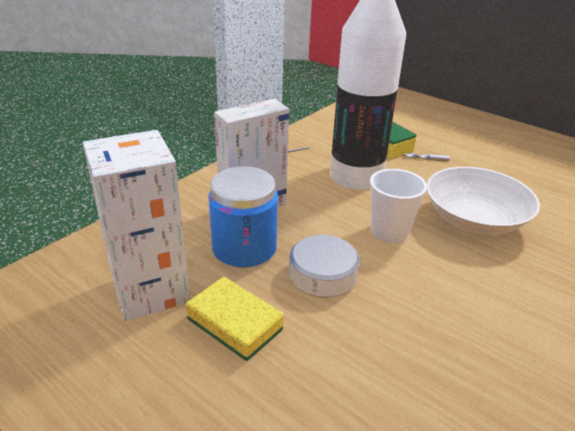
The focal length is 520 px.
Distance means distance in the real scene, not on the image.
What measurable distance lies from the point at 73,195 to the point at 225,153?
6.075ft

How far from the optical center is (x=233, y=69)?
236.1cm

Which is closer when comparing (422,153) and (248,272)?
(248,272)

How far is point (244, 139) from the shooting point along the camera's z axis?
2.206 feet

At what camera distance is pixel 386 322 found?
1.916 ft

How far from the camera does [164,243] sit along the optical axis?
1.772 ft

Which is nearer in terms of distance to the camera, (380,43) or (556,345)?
(556,345)

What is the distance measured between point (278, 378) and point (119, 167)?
0.257 m

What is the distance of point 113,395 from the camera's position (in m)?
0.496

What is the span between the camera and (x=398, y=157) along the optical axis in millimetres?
907

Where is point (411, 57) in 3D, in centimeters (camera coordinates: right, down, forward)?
(27.1, -34.6, 113.8)

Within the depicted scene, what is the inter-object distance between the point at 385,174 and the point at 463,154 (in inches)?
11.18

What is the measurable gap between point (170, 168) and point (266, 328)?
0.191 meters

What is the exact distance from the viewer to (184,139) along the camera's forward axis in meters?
2.790

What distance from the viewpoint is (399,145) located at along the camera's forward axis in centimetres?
89.2

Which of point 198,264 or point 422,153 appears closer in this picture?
point 198,264

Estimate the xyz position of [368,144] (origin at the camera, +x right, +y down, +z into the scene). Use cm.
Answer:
(12.1, -10.6, 77.0)
